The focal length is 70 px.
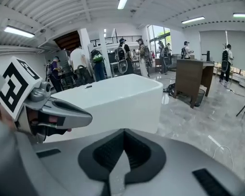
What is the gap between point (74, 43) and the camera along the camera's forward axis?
9.052ft

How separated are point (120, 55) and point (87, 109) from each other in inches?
87.40

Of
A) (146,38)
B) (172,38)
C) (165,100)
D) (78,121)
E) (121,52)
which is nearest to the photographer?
(78,121)

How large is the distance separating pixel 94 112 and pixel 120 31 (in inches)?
200.08

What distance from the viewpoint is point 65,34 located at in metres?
2.118

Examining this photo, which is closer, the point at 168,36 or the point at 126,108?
the point at 126,108

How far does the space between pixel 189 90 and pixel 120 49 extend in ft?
6.979

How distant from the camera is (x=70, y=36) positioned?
2.319 metres

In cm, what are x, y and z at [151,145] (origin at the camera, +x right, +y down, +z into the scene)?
(2.9, 4.8, 6.5)

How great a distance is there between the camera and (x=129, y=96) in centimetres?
49.2

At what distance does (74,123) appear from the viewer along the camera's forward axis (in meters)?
0.118

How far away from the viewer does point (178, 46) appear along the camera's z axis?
9.463 ft

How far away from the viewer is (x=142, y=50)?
254.7cm

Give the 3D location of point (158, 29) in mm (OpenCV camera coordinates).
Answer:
(2280, -4358, 3184)

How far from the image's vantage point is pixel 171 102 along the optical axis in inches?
47.21

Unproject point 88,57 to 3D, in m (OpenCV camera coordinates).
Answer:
(-1.685, -1.972, 3.076)

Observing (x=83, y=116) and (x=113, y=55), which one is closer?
(x=83, y=116)

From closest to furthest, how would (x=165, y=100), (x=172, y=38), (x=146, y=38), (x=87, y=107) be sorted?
1. (x=87, y=107)
2. (x=165, y=100)
3. (x=172, y=38)
4. (x=146, y=38)

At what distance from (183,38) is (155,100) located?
15.274 feet

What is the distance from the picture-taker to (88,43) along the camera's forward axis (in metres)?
3.173

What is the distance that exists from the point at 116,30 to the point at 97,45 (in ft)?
5.121

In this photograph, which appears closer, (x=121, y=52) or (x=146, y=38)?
(x=121, y=52)

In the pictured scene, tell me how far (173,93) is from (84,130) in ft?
5.483
